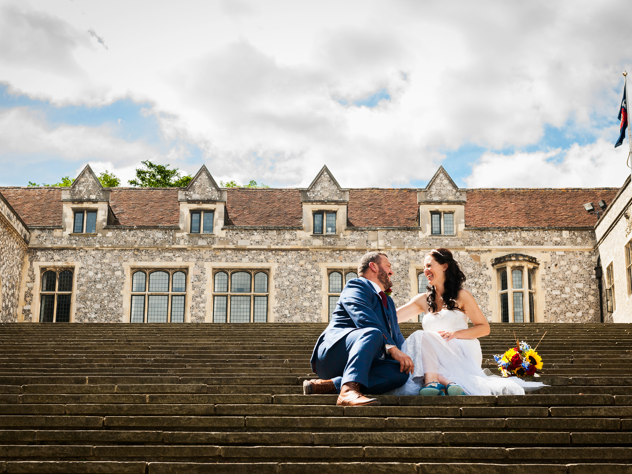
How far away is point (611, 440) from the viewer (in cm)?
467

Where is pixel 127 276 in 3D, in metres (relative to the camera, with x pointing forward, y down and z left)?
(19.91, 1.09, 5.23)

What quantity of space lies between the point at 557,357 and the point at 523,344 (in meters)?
2.62

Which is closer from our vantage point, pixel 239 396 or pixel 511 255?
pixel 239 396

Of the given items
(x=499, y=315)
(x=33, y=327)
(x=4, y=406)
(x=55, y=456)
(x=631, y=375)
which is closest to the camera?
(x=55, y=456)

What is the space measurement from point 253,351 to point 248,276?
10543 millimetres

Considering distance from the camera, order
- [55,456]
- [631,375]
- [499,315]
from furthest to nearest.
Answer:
[499,315]
[631,375]
[55,456]

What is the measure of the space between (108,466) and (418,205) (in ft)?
57.7

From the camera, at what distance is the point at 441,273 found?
621 centimetres

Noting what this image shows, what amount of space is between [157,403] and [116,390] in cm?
88

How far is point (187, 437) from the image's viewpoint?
475 centimetres

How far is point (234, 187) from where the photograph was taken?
75.6 ft

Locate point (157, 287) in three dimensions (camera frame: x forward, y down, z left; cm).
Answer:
(1994, 140, 441)

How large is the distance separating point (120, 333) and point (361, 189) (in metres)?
12.4

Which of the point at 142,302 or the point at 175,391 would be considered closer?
the point at 175,391

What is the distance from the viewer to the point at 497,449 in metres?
4.40

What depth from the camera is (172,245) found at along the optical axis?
20127 millimetres

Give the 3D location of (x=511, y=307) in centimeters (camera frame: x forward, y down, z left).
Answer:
(1939, 192, -532)

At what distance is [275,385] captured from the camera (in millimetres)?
6638

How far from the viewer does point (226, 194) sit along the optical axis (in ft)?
71.5

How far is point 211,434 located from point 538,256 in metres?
16.8

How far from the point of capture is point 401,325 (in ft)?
44.5
